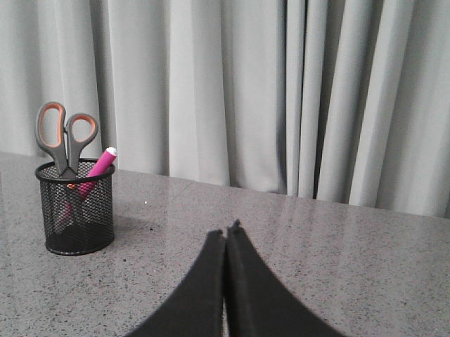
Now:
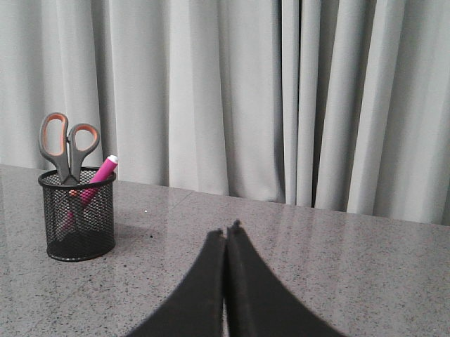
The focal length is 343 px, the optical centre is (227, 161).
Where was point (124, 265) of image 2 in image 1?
[124, 260]
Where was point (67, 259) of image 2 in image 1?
[66, 253]
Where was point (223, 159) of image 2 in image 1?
[224, 149]
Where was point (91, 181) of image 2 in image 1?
[89, 174]
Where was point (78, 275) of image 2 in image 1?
[77, 270]
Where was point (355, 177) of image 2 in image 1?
[358, 169]
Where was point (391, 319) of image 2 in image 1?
[393, 318]
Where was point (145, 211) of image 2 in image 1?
[145, 202]
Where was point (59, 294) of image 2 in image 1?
[58, 290]
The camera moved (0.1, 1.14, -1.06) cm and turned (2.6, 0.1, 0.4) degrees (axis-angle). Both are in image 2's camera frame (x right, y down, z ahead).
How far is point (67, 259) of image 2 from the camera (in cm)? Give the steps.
Match in image 1: (66, 253)
Lens distortion: small
Without the rotation = (66, 253) rotated by (-2.6, -0.1, -0.4) degrees = (64, 271)
Disparity in y = 271 - 259 = 12 px
Pixels from centre = 271 - 161 = 110 px
Depth = (focal length * move down - pixels from centre * move ahead) / disparity = (343 * 1.14 - 110 * (-1.06)) / 12 = (391.02 - (-116.6)) / 12 = 507.62 / 12 = 42.3 cm
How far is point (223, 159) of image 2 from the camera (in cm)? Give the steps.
Match in image 1: (224, 149)
Lens distortion: small
Without the rotation = (224, 149) rotated by (-2.6, -0.1, -0.4) degrees = (223, 165)
Disparity in y = 165 - 159 = 6 px, too small to triangulate
Estimated depth: about 70.1 cm
